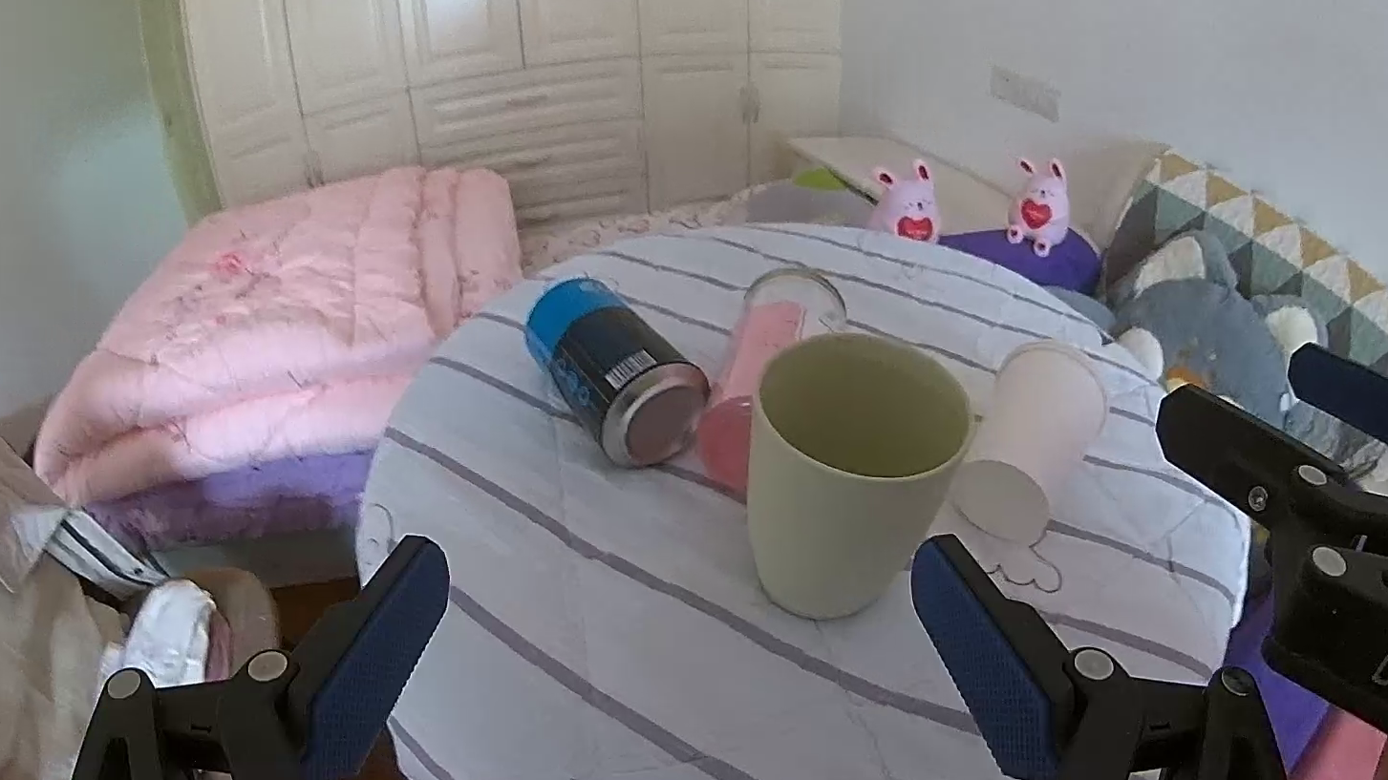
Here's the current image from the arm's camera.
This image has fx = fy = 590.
1. Could you estimate how far the pink tumbler is from the camera, in cm? Digits only.
32.0
2. What would you say the width of the blue can is, in cm? Digits only.
5.9
3. For this image, determine the depth of the pale green cup at 861,424. [cm] Digits only.
23.0
4. Looking at this photo, what's the depth of the white paper cup at 1047,415, in cm? Digits only.
24.7
5. I want to know how far the pale green cup at 861,424 is from the blue can at 628,386. [cm] Digits only.
11.0
